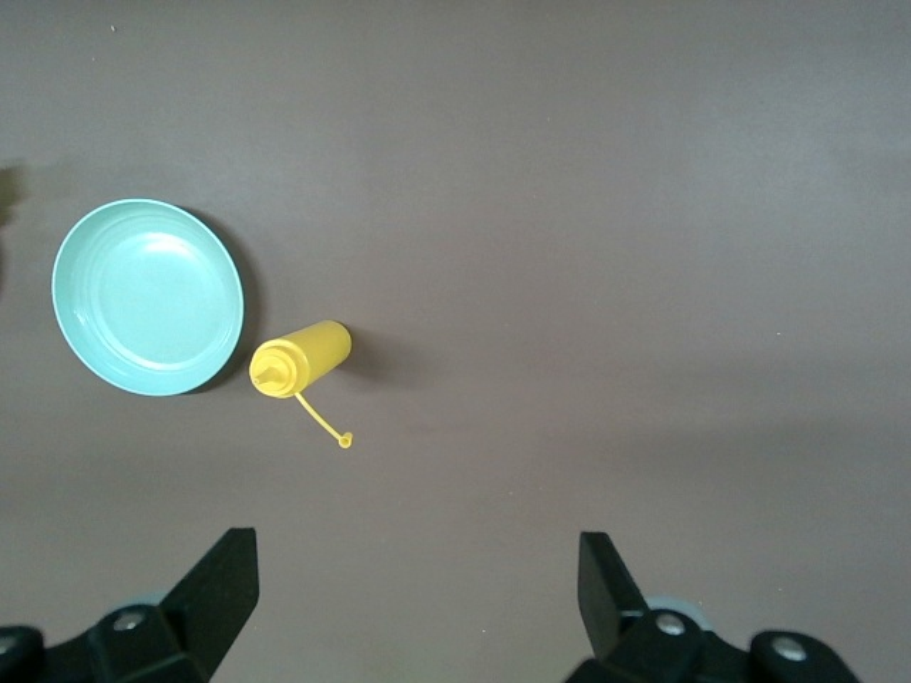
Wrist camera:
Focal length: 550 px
how far left right up down to get on the yellow squeeze bottle at (x=295, y=359)
A) right 0.114 m, up 0.017 m B) left 0.114 m, up 0.017 m
-> B
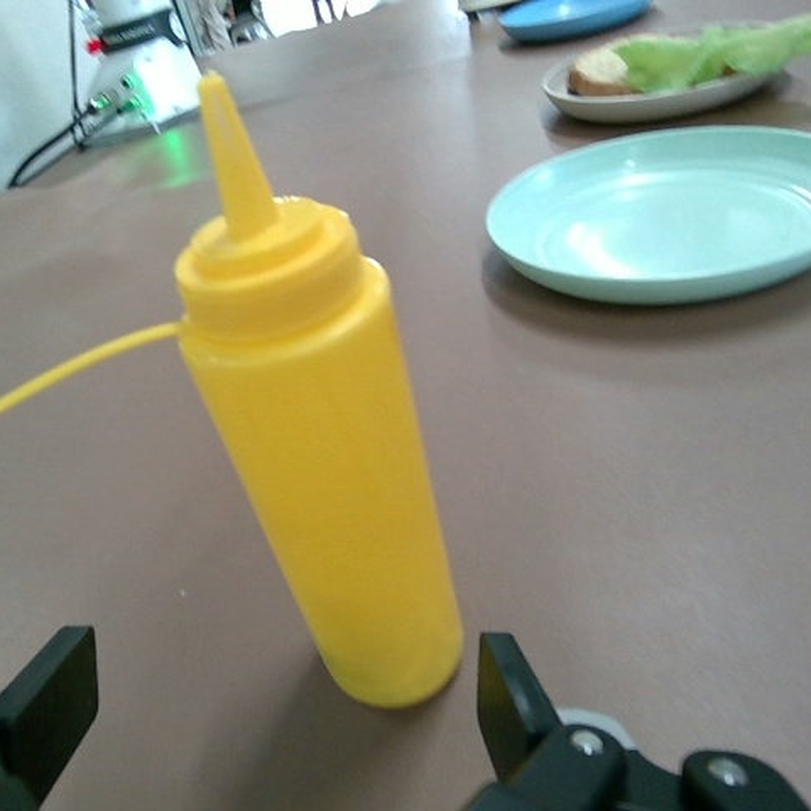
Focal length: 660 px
how far left right up down to get on the plate at (x=695, y=212)
A) left 0.226 m, up 0.150 m B) right 0.226 m, up 0.150 m C) right 0.226 m, down 0.150 m D) left 0.226 m, down 0.150 m
-> B
